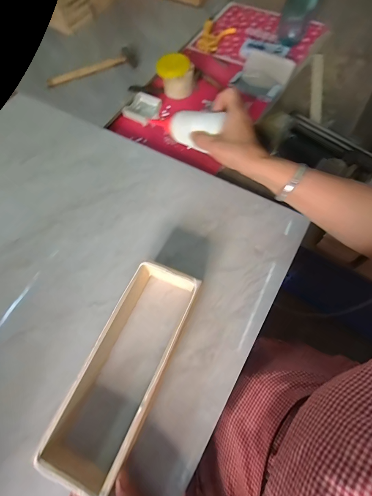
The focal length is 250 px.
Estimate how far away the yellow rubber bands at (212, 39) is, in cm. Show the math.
Edges: (212, 20), (199, 51)
Real size parallel to the image plane ≈ 10.0 cm
Apparent size = sqrt((212 - 199)^2 + (51 - 20)^2) = 34 px
Depth = focal length * real size / apparent size = 250 * 10.0 / 34 = 73.5 cm
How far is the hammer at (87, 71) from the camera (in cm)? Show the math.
Edges: (46, 80), (138, 59)
Real size parallel to the image plane ≈ 25.8 cm
Apparent size = sqrt((138 - 46)^2 + (80 - 59)^2) = 94 px
Depth = focal length * real size / apparent size = 250 * 25.8 / 94 = 68.6 cm
